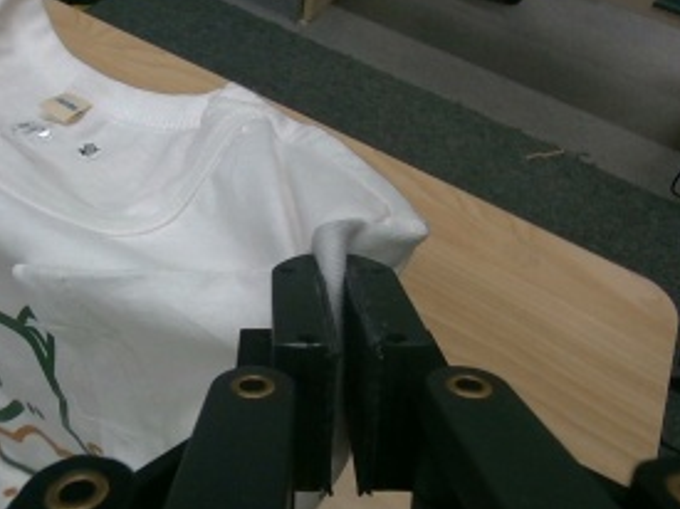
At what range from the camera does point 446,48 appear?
160.1 cm

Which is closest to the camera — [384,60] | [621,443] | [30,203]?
[30,203]

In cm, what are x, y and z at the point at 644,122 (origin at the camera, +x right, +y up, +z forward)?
(80.6, 35.3, 153.2)

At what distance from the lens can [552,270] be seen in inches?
14.68

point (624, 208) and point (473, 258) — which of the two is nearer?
point (473, 258)

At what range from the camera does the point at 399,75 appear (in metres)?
1.485

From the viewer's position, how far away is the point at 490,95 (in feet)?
4.918

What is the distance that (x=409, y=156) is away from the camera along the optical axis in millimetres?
1295

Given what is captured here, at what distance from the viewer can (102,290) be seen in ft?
0.414

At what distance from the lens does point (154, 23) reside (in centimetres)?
145.2

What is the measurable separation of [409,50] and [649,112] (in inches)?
26.49

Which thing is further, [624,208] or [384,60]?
[384,60]

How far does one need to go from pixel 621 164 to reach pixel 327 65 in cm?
78.4

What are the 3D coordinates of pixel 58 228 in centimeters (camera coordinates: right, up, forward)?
(-7.8, 0.7, 14.1)

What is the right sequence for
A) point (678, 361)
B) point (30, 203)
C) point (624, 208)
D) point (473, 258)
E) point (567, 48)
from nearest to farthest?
point (30, 203) < point (473, 258) < point (678, 361) < point (624, 208) < point (567, 48)

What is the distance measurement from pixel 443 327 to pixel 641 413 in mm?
118

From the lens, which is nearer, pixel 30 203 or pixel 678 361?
pixel 30 203

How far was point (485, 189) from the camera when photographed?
127.4 centimetres

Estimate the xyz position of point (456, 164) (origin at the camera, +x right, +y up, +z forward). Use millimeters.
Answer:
(269, 212, 1307)

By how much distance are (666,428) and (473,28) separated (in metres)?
1.208

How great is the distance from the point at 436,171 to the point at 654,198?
0.524 meters

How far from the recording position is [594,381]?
12.88 inches

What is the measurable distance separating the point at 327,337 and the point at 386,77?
1.481m
